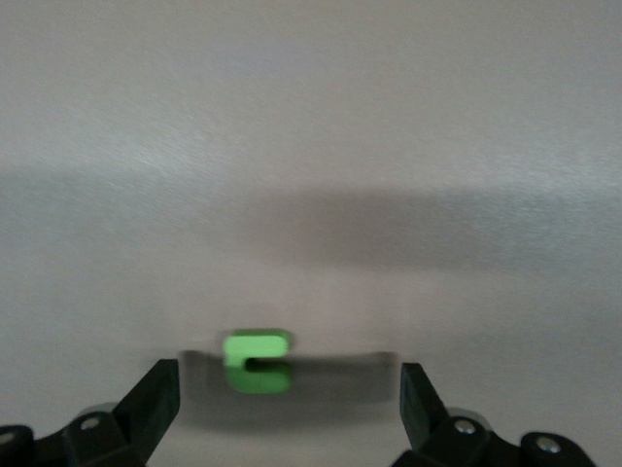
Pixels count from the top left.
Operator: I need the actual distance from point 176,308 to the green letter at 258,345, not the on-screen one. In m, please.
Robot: 0.037 m
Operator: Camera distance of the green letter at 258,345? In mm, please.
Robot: 147 mm
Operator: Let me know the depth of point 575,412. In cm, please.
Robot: 15.5 cm
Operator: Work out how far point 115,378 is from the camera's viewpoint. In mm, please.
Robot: 155 mm
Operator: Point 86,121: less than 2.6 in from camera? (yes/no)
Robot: no
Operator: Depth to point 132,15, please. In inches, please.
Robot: 5.5 in
